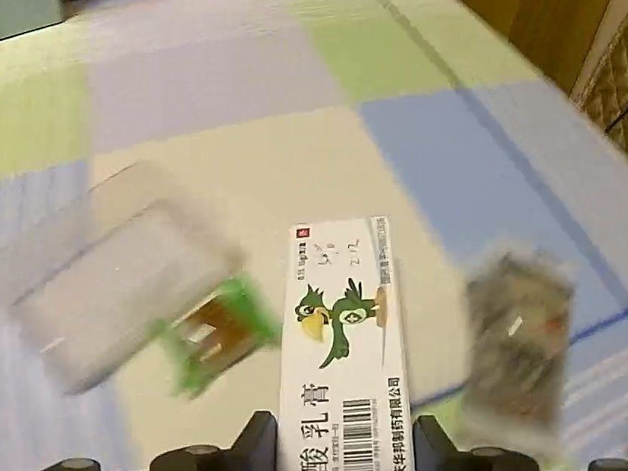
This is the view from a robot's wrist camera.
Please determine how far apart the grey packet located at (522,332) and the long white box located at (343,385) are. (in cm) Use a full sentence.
The straight-line distance between the grey packet located at (522,332) and the long white box located at (343,385) is 8.3 cm.

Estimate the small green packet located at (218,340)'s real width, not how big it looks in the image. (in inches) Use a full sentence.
In reality, the small green packet located at (218,340) is 1.0 in wide.

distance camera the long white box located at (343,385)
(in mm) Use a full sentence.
The long white box located at (343,385) appears at a camera distance of 154 mm.

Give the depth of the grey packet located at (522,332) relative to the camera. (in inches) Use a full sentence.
In this image, the depth of the grey packet located at (522,332) is roughly 8.0 in.

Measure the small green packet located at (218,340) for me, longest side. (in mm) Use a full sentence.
The longest measurement of the small green packet located at (218,340) is around 40 mm.

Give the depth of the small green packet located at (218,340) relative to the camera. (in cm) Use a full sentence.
From the viewpoint of this photo, the small green packet located at (218,340) is 20.0 cm away.

